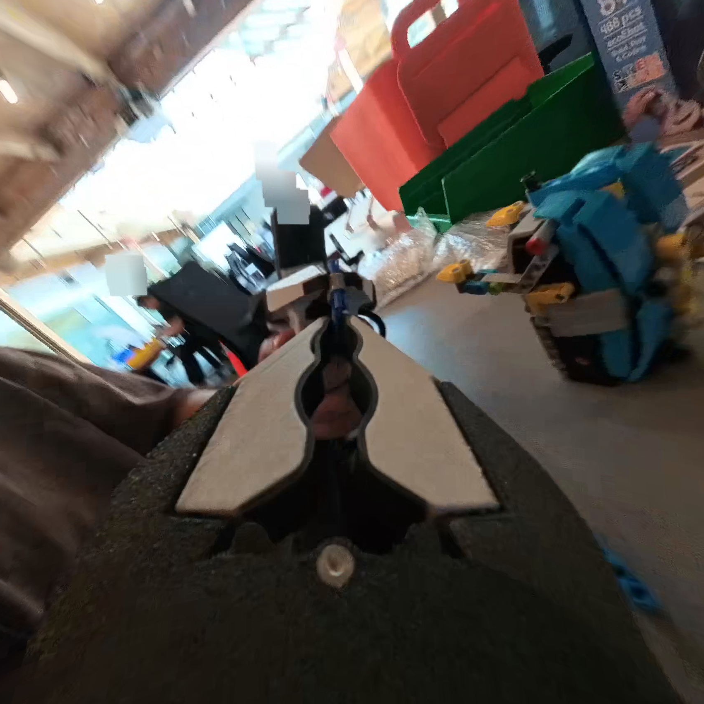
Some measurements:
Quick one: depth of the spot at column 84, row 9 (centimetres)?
Close to 319.6 centimetres.
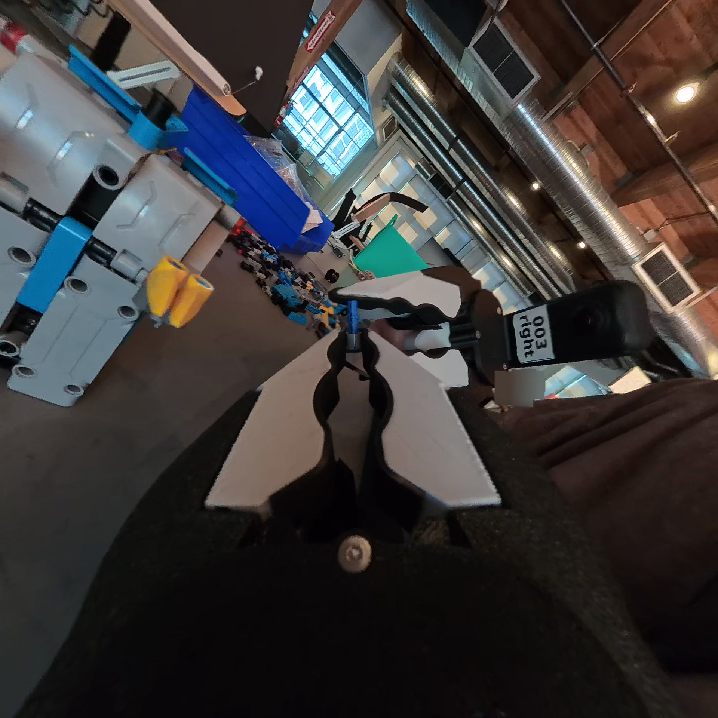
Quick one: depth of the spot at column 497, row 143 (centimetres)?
Close to 431.2 centimetres.
